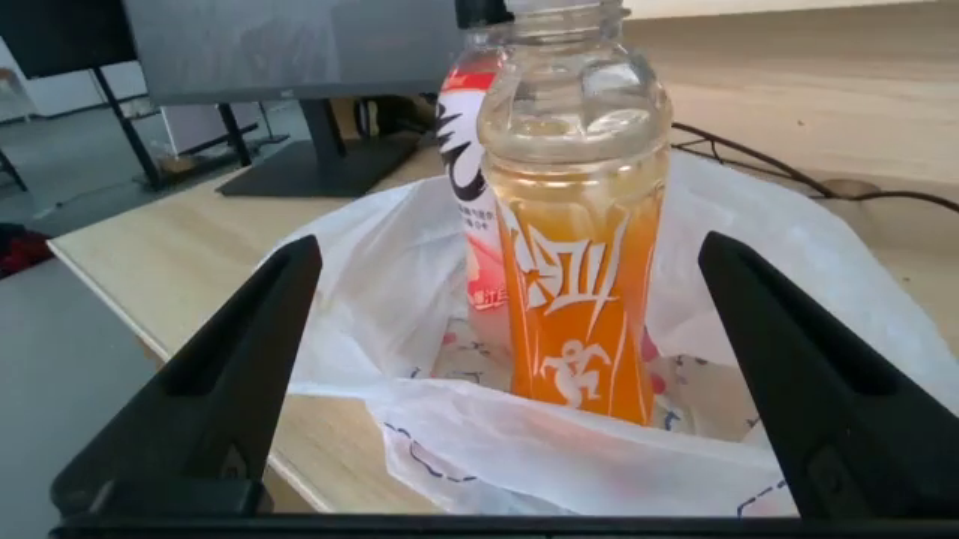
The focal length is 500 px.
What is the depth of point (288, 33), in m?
0.599
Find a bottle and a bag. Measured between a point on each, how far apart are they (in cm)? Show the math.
Bottle: at (577, 110), depth ~ 15.5 cm
Bag: at (501, 454), depth ~ 22.3 cm
Offset in the image plane ~ 13.6 cm
Depth offset = 22.3 - 15.5 = 6.8 cm
Distance = sqrt(offset in the image plane**2 + depth offset**2) = sqrt(13.6**2 + 6.8**2) = 15.2 cm
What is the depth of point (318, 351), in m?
0.277
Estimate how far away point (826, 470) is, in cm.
8.0
